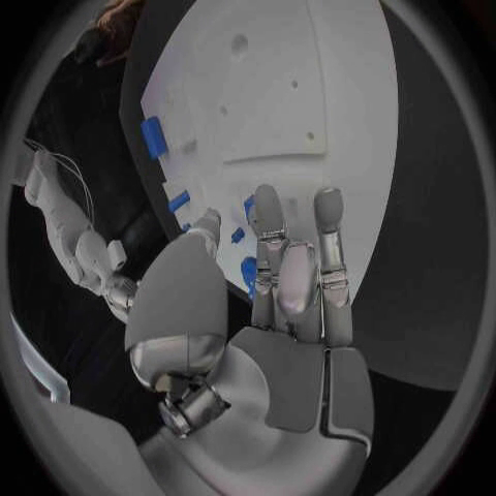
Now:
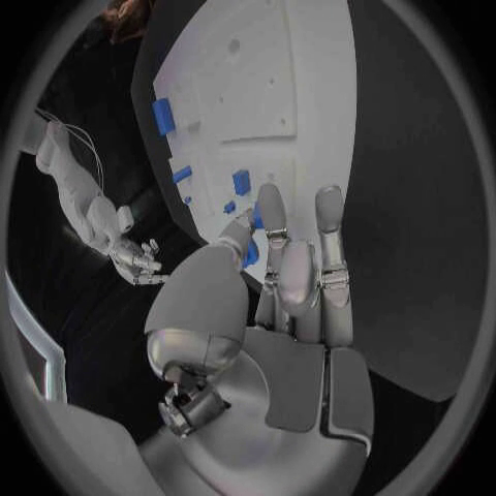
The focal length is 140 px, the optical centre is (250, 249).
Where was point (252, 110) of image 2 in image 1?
[268, 120]
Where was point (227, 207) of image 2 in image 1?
[235, 235]
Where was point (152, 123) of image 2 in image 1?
[143, 146]
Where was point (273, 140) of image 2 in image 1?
[295, 157]
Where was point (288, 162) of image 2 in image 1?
[317, 185]
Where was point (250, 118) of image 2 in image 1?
[265, 131]
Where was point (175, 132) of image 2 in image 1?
[168, 154]
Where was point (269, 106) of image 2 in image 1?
[291, 116]
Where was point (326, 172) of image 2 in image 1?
[360, 194]
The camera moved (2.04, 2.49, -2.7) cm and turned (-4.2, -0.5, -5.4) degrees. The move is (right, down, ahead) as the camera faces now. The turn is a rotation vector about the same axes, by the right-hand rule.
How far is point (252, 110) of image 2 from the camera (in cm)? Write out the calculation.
Match in image 1: (268, 120)
Lens distortion: too large to triangulate
Depth by eye ≈ 11.2 cm
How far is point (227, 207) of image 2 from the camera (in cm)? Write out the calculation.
Match in image 1: (235, 235)
Lens distortion: too large to triangulate
Depth by eye ≈ 21.0 cm
